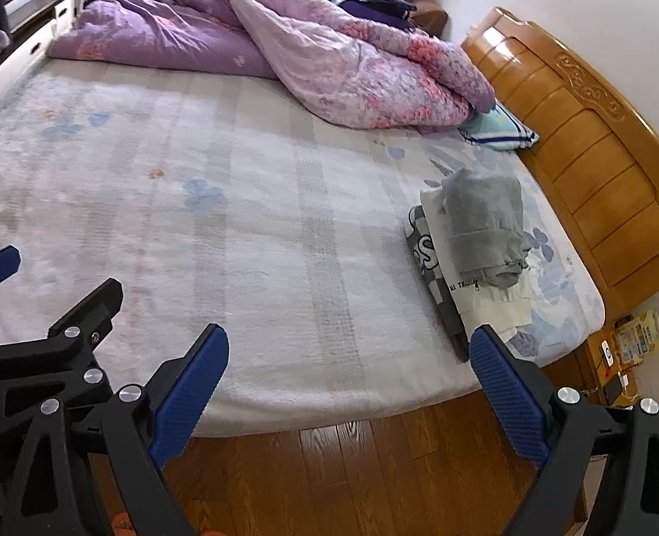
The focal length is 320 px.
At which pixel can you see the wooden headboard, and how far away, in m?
(594, 134), 0.948 m

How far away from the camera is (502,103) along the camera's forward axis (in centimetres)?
137.2

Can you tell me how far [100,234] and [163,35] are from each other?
0.700 m

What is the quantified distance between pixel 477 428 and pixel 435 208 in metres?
0.969

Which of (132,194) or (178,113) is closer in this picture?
(132,194)

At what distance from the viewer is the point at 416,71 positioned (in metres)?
0.958

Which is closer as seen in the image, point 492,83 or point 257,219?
point 257,219

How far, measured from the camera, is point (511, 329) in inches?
23.37

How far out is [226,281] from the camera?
21.01 inches

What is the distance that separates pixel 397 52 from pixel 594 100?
0.930 meters

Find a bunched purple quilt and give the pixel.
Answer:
[295,50]

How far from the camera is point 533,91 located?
3.967ft

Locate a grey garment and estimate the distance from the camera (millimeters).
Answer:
(486, 224), 543 millimeters

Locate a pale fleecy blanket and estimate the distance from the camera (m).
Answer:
(221, 213), 0.597 m

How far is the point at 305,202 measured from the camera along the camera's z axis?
2.260ft

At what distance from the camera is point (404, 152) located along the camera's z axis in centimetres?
94.2

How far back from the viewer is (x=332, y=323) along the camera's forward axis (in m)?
0.566

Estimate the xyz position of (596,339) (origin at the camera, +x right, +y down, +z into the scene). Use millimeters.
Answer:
(955, 285, 860)

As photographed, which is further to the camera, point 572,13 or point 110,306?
point 572,13

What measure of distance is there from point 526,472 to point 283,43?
191.9 centimetres

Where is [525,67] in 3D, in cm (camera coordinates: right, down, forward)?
(103.2, -104.2, 123.6)
